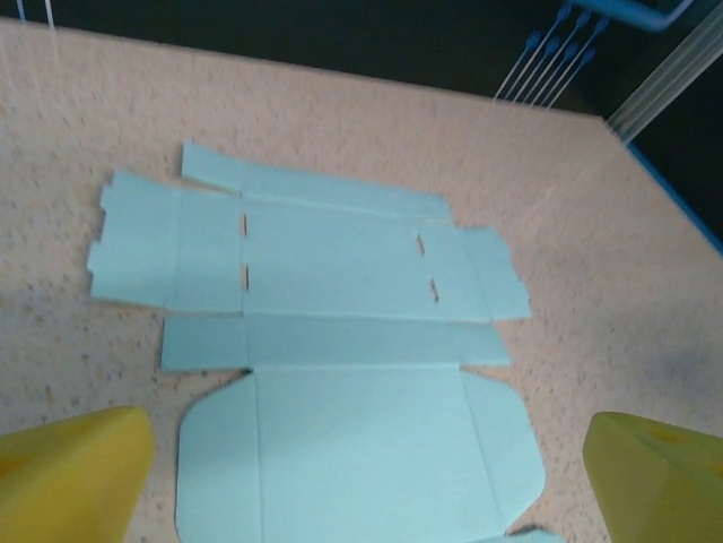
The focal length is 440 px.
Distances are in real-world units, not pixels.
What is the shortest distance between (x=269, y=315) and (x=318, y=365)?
0.147 feet

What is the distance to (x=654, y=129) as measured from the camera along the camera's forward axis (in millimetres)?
698

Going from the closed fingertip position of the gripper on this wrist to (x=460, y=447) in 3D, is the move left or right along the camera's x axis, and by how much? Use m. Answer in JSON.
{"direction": "right", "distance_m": 0.061}

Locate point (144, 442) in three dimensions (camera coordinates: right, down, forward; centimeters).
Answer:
(-4.6, 3.6, 9.1)

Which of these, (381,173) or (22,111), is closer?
(22,111)

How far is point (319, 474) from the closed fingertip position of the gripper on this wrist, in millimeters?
162

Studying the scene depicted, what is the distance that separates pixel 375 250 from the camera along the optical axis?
0.348m

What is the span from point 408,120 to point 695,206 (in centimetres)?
49.2

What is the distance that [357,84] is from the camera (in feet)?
1.598

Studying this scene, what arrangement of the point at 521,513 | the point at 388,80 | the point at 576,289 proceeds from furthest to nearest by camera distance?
the point at 388,80 > the point at 576,289 > the point at 521,513

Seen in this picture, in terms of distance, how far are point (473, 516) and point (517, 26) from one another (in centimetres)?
51.9

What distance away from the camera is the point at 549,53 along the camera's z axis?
0.566m

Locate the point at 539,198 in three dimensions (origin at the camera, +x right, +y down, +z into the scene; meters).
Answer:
(0.199, -0.081, 0.491)

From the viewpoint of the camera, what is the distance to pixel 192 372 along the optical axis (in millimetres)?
242

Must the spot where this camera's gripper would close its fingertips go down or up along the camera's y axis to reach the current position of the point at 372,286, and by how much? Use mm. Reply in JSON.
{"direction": "up", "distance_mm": 23}

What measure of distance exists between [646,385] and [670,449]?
370 millimetres

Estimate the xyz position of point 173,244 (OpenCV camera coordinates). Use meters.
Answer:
(-0.121, -0.017, 0.283)

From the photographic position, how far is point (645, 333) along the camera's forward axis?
1.374ft

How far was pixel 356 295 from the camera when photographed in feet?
1.032

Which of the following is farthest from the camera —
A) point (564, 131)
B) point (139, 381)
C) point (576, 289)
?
point (564, 131)

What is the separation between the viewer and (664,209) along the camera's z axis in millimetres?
604

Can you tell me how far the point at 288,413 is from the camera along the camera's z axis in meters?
0.248

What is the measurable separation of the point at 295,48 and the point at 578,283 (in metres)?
0.367

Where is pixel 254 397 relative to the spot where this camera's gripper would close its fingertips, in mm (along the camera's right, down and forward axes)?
(-61, 37, 153)

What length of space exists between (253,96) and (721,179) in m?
0.660

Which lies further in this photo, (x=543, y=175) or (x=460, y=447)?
(x=543, y=175)
